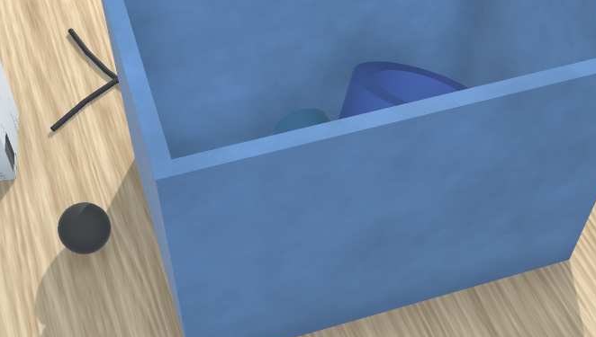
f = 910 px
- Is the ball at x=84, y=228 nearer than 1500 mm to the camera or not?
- yep
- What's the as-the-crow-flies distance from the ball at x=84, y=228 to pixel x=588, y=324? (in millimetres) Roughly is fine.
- roughly 379 mm
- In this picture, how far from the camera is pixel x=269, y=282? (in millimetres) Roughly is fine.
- roughly 589 mm
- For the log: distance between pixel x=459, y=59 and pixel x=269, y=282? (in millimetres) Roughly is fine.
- roughly 298 mm
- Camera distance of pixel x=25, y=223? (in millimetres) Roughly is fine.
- roughly 721 mm
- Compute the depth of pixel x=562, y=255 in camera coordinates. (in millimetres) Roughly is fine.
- roughly 695 mm
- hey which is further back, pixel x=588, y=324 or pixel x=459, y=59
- pixel x=459, y=59
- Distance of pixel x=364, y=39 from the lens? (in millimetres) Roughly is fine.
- roughly 722 mm
